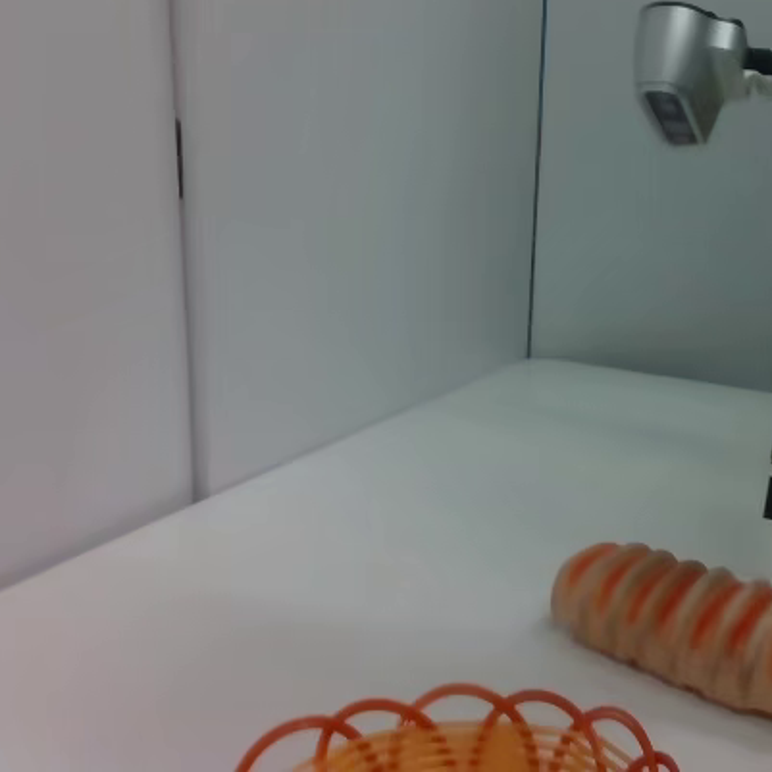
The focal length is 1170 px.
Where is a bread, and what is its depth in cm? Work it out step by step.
Pixel: (755, 647)
Endpoints: (696, 692), (731, 575)
Apparent size = sqrt((731 - 696)**2 + (692 - 575)**2) = 122 px
Physical size ~ 5.0 cm
Distance = focal length * physical size / apparent size = 1170 * 5.0 / 122 = 48.0 cm
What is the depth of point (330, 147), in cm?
71.7
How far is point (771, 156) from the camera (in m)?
0.940
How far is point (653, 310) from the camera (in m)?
0.984
